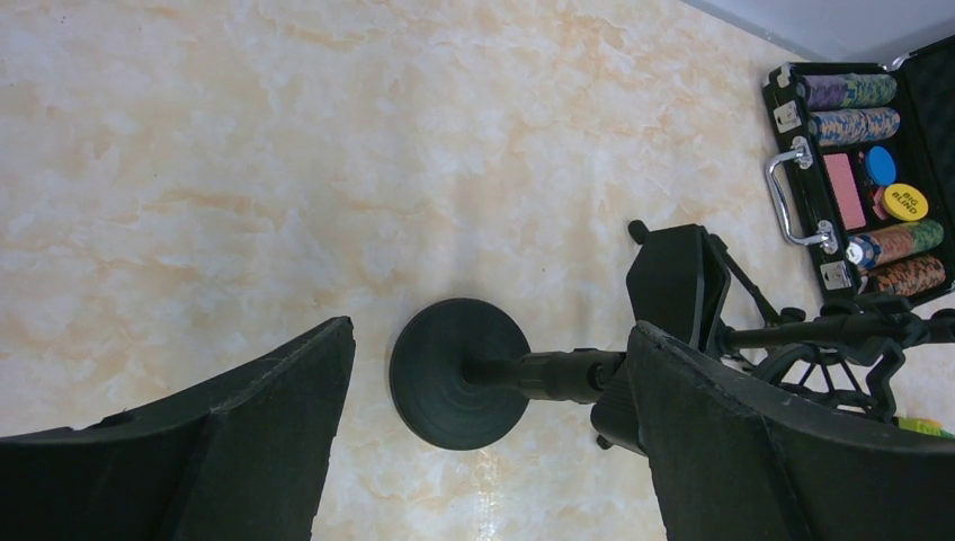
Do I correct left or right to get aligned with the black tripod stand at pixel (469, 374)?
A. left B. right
A
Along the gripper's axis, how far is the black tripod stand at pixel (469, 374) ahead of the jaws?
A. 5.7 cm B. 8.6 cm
B
